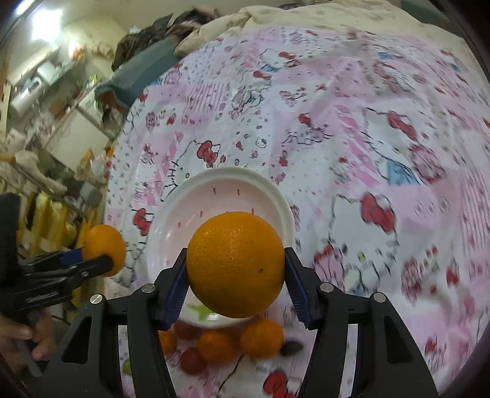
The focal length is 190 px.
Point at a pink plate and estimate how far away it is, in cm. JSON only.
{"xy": [213, 192], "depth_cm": 26.2}
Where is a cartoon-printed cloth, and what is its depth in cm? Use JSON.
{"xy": [368, 129], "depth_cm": 20.3}
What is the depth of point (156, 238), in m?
0.251
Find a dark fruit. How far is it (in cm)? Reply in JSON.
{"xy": [193, 357], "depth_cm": 15.6}
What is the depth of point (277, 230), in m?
0.203
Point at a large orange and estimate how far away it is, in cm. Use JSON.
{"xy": [235, 253], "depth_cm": 9.0}
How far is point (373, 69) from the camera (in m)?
0.213
